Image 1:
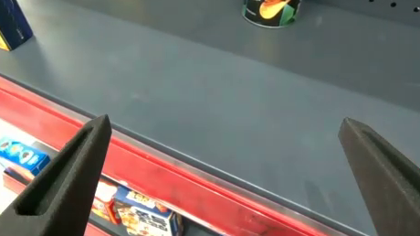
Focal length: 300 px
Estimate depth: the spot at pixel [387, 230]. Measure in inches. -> The depth is 3.6 in.
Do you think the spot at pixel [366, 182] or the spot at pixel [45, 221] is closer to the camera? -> The spot at pixel [45, 221] is nearer the lens.
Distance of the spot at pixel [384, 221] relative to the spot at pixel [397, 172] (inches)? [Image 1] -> 0.6 in or so.
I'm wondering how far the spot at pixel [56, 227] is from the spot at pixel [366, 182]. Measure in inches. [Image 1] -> It comes to 4.0 in.
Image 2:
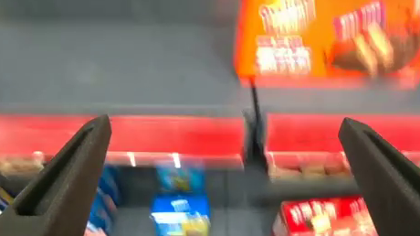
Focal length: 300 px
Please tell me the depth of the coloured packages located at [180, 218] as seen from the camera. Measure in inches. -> 17.6 in from the camera.
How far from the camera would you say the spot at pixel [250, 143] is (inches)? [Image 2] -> 9.8 in from the camera.
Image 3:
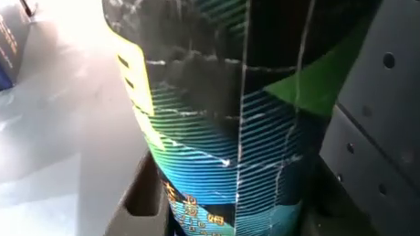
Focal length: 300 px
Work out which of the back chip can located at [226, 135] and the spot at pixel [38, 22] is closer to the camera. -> The back chip can located at [226, 135], it seems.
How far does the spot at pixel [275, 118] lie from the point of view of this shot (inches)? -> 2.1 in or so.
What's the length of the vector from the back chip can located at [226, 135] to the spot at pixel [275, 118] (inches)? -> My estimate is 0.4 in.
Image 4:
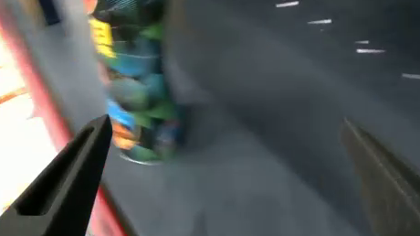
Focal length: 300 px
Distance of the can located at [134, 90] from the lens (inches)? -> It's 8.6 in away.
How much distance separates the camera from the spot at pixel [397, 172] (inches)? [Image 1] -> Close to 3.7 in.
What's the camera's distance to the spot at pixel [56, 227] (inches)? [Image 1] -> Looks like 2.9 in.
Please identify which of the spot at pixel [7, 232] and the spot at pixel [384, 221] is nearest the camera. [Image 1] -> I'd say the spot at pixel [7, 232].
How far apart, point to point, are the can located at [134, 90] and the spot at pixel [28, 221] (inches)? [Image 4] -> The distance is about 6.2 in.
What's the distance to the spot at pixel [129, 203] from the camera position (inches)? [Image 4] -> Roughly 9.0 in from the viewpoint.
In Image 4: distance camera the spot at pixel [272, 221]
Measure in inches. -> 8.7 in or so.
